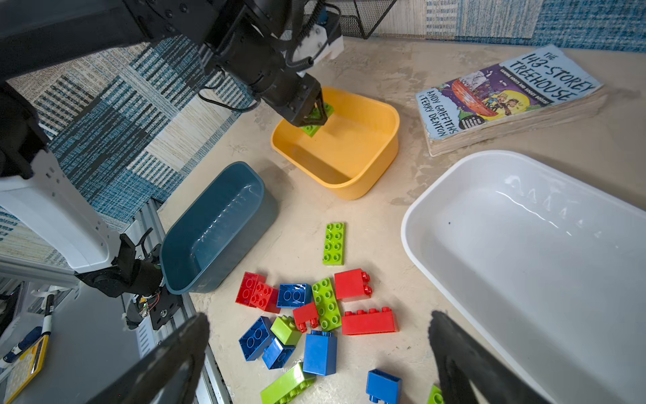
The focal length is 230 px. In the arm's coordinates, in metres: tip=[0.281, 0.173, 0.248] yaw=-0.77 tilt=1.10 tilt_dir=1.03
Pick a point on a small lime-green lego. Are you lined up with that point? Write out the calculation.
Small lime-green lego: at (321, 288)
Going straight down, the gripper lands at: (400, 352)
Gap right in the image ≈ -0.098 m
Gap up in the image ≈ 0.076 m
Image right, in the arm's axes = (cos(yaw), sin(yaw)) = (cos(-0.77), sin(-0.77)) = (0.718, -0.696)
Image up, in the arm's axes = (-sin(yaw), cos(yaw)) = (0.696, 0.718)
Move = gap right × image right + gap up × image up = -0.098 × (0.718, -0.696) + 0.076 × (0.696, 0.718) = (-0.017, 0.123) m
Goal = tip + move = (0.281, 0.173) + (-0.017, 0.123) = (0.264, 0.296) m
Distance to move = √((-0.017)² + 0.123²) = 0.124 m
Lined up (within 0.02 m)? 0.124 ≥ 0.02, so no
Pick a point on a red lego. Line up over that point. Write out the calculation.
Red lego: at (362, 323)
Going straight down, the gripper lands at: (400, 352)
Gap right in the image ≈ -0.037 m
Gap up in the image ≈ 0.028 m
Image right, in the arm's axes = (cos(yaw), sin(yaw)) = (cos(-0.77), sin(-0.77)) = (0.718, -0.696)
Image up, in the arm's axes = (-sin(yaw), cos(yaw)) = (0.696, 0.718)
Move = gap right × image right + gap up × image up = -0.037 × (0.718, -0.696) + 0.028 × (0.696, 0.718) = (-0.007, 0.046) m
Goal = tip + move = (0.281, 0.173) + (-0.007, 0.046) = (0.274, 0.219) m
Distance to move = √((-0.007)² + 0.046²) = 0.047 m
Lined up to begin with (within 0.02 m)? 0.047 ≥ 0.02, so no
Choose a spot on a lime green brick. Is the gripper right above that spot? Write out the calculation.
Lime green brick: at (283, 329)
Going straight down, the gripper lands at: (400, 352)
Gap right in the image ≈ -0.150 m
Gap up in the image ≈ 0.026 m
Image right, in the arm's axes = (cos(yaw), sin(yaw)) = (cos(-0.77), sin(-0.77)) = (0.718, -0.696)
Image up, in the arm's axes = (-sin(yaw), cos(yaw)) = (0.696, 0.718)
Move = gap right × image right + gap up × image up = -0.150 × (0.718, -0.696) + 0.026 × (0.696, 0.718) = (-0.090, 0.123) m
Goal = tip + move = (0.281, 0.173) + (-0.090, 0.123) = (0.191, 0.296) m
Distance to move = √((-0.090)² + 0.123²) = 0.152 m
Lined up (within 0.02 m)? 0.152 ≥ 0.02, so no
